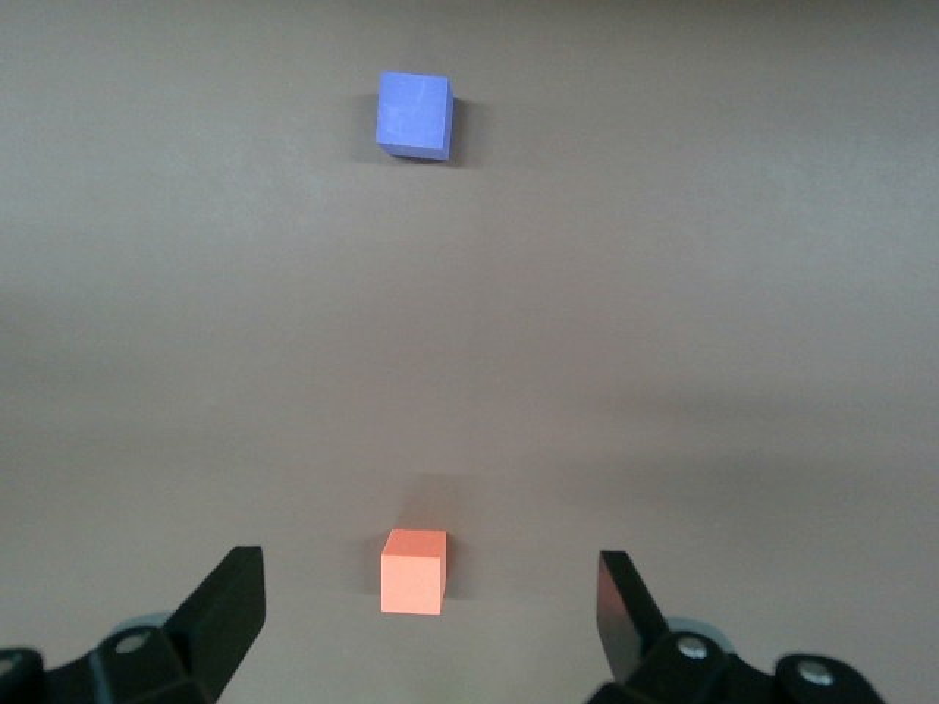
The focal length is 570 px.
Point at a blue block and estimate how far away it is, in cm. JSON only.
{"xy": [415, 103], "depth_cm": 49.0}
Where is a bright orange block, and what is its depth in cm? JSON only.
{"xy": [415, 553], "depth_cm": 57.7}
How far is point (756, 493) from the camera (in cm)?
60.0
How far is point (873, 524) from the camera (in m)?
0.601
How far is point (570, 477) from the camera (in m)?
0.605
